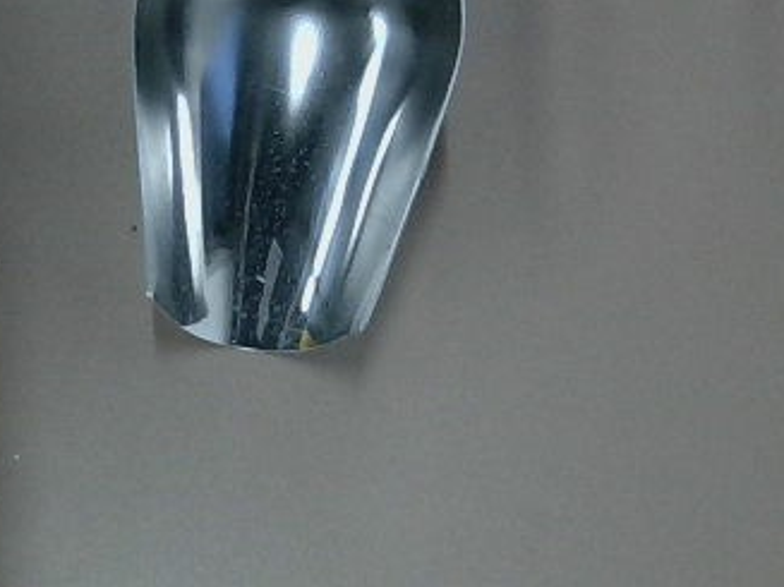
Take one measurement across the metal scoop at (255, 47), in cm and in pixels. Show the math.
Real size ≈ 9.7 cm
Opposite edges: (135, 47), (459, 47)
Size in the image = 459 - 135 = 324 px
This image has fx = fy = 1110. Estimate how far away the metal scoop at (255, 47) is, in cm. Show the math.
Distance = focal length · real size / size in the image = 1110 · 9.7 / 324 = 33.2 cm
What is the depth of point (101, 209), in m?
0.366
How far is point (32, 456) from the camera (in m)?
0.367
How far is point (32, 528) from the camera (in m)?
0.367
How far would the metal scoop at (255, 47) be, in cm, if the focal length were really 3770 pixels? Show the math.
Distance = focal length · real size / size in the image = 3770 · 9.7 / 324 = 112.9 cm
